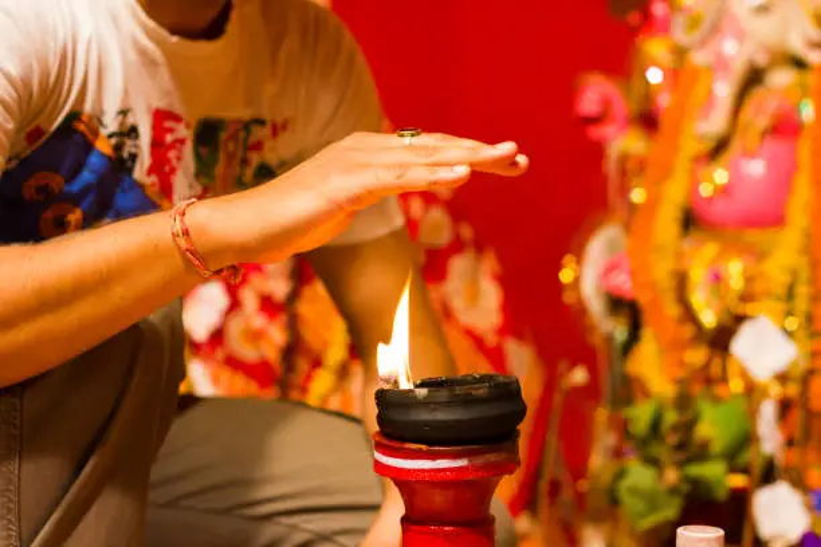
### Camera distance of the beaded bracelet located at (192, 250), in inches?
40.7 in.

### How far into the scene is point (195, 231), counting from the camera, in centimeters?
103.3 cm.

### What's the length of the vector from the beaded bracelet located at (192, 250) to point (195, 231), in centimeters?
1.1 cm.

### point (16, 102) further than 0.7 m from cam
Yes.

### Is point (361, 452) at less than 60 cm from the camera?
No.

